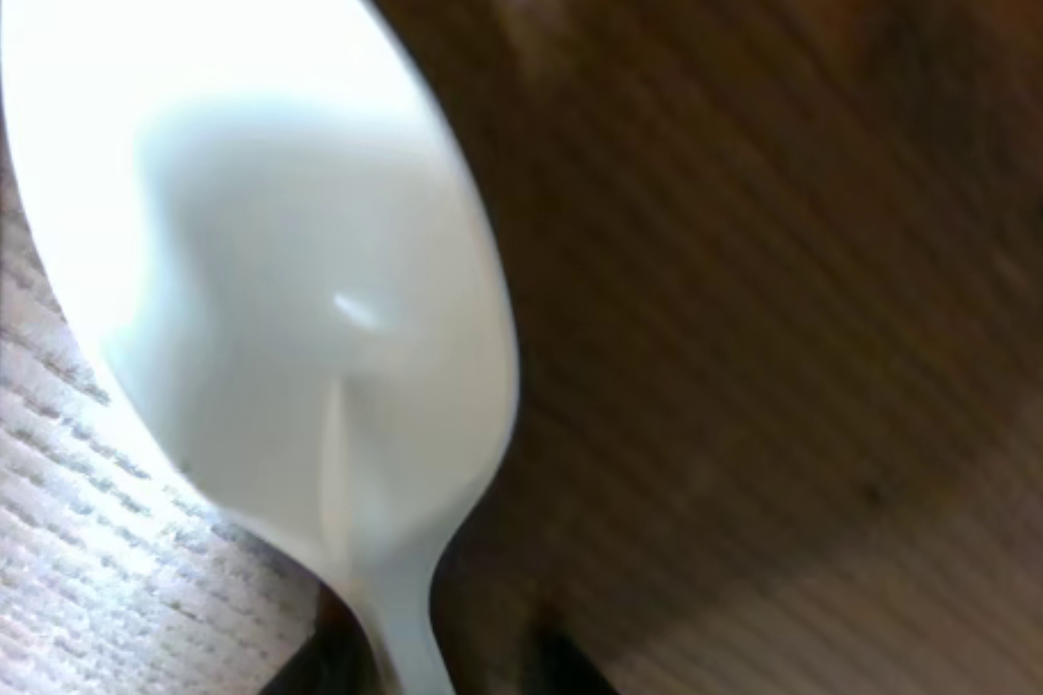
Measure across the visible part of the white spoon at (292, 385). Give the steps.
True size ≈ 3.8 cm
Endpoints: (159, 445), (504, 291)
Size in the image = √((504 - 159)² + (445 - 291)²) = 378 px
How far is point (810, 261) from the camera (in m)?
0.072
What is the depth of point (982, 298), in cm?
7.4
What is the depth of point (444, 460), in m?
0.075
